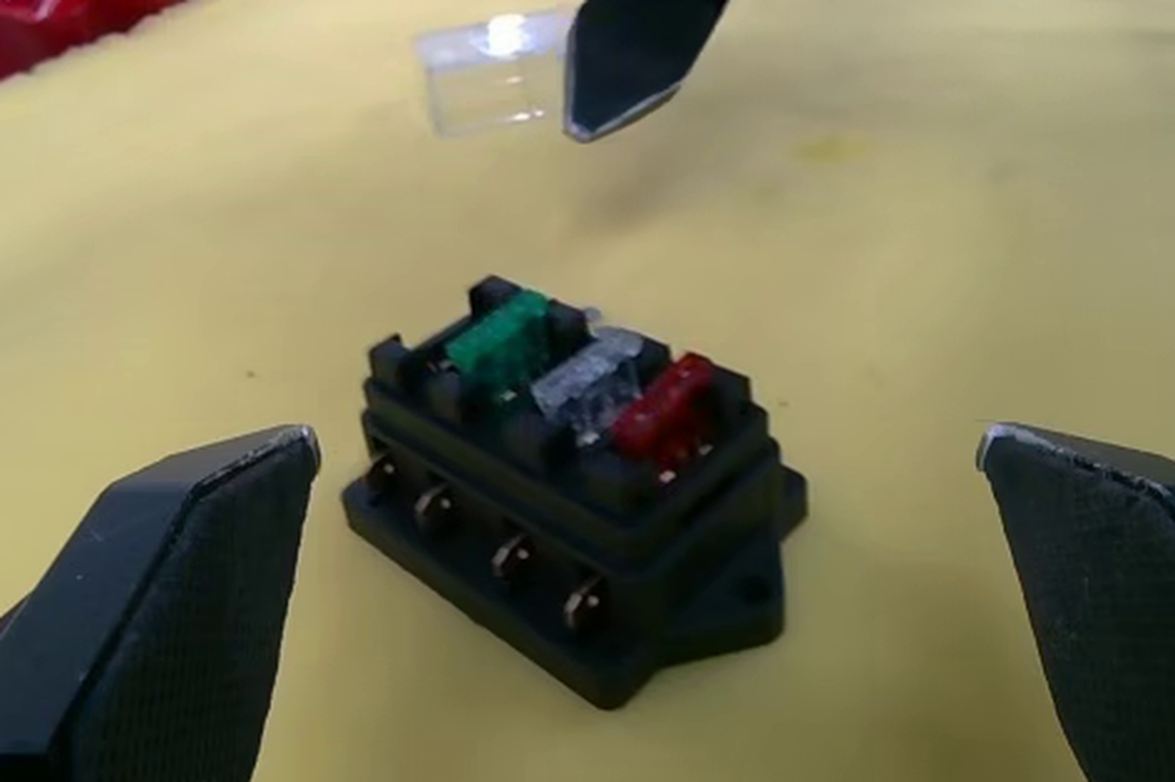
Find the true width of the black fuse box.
~2.0 inches.
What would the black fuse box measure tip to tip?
~2.8 inches.
